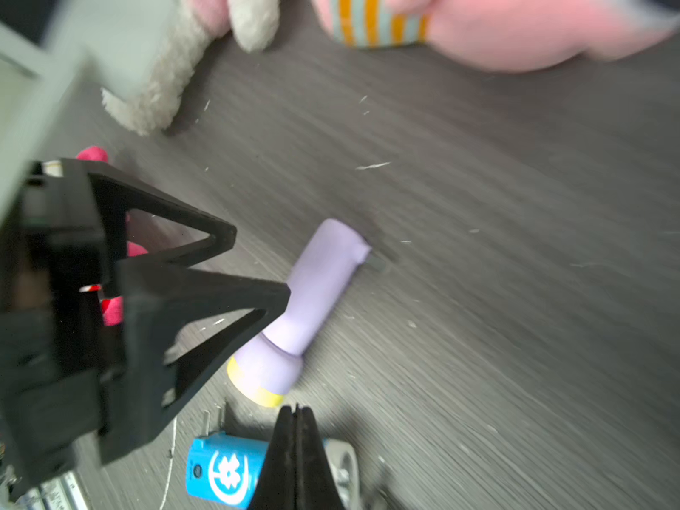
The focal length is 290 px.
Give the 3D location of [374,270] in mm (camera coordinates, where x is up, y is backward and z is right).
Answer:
(-11, -214, 23)

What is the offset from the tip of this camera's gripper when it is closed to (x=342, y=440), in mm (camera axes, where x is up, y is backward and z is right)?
(-68, -103, 13)

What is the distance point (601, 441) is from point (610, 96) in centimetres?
18.8

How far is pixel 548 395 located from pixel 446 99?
192mm

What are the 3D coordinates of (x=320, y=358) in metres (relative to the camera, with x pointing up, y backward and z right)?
(-0.072, -0.211, -0.016)

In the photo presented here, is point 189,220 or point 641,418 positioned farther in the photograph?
point 641,418

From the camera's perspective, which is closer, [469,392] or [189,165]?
[469,392]

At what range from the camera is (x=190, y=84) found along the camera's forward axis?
11.62 inches

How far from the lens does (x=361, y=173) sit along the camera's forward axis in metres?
0.231

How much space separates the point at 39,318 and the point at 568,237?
9.84 inches

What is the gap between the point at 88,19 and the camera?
0.184ft

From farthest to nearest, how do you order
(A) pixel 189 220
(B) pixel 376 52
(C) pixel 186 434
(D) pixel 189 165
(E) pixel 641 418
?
1. (D) pixel 189 165
2. (B) pixel 376 52
3. (C) pixel 186 434
4. (E) pixel 641 418
5. (A) pixel 189 220

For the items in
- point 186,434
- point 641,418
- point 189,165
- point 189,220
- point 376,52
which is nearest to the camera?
point 189,220

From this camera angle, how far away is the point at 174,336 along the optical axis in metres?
0.085

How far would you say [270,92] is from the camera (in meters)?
0.267

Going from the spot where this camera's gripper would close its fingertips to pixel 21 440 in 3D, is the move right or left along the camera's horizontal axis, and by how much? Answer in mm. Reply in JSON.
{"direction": "left", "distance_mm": 73}

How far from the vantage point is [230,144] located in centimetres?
26.8

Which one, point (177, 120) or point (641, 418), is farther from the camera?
point (177, 120)

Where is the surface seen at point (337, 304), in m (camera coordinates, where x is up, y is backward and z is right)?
(-0.035, -0.216, -0.004)

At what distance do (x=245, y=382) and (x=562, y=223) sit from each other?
0.217 meters

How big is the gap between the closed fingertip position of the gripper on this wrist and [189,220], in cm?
11.1

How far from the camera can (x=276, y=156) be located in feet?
0.829

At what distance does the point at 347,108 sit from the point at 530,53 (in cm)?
12.3

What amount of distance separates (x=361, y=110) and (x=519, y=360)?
20.0 centimetres

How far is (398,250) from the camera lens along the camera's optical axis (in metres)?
0.213

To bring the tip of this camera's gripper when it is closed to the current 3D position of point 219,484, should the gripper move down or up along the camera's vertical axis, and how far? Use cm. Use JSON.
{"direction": "down", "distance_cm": 8.6}

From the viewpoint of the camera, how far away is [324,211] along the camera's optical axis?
232 millimetres
